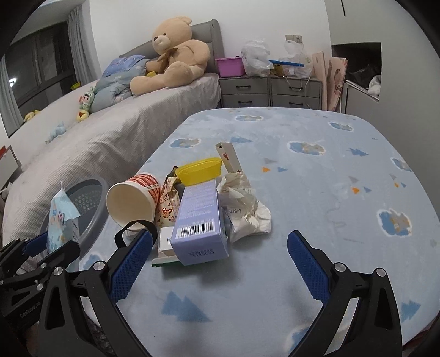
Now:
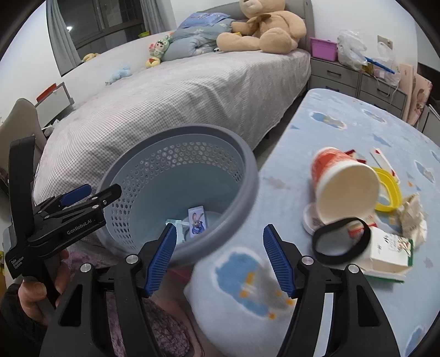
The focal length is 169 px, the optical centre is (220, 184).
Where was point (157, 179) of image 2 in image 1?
[77, 223]
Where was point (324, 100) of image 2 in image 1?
[195, 123]
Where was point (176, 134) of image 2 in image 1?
[79, 188]
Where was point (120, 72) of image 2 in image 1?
[55, 130]
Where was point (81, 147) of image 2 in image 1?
[27, 206]
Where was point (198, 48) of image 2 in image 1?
[117, 96]
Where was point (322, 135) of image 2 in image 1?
[168, 160]
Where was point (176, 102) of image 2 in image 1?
[81, 161]
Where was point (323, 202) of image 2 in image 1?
[114, 214]
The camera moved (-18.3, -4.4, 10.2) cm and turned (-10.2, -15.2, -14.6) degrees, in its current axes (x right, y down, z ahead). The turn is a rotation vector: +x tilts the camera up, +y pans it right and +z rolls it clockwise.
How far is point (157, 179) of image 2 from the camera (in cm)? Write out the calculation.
Same point in image 1: (77, 223)
Lens distortion: too large to triangulate
Depth ≈ 36.8 cm
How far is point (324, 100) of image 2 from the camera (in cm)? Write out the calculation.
Same point in image 1: (195, 123)
Lens distortion: too large to triangulate
Depth ≈ 36.7 cm
